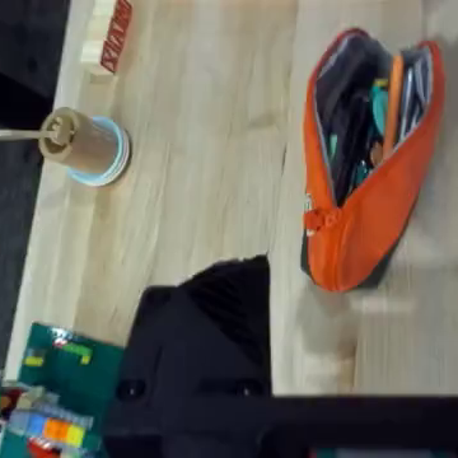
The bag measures 10 cm across.
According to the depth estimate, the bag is 42 cm from the camera.
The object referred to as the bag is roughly 23 cm long.
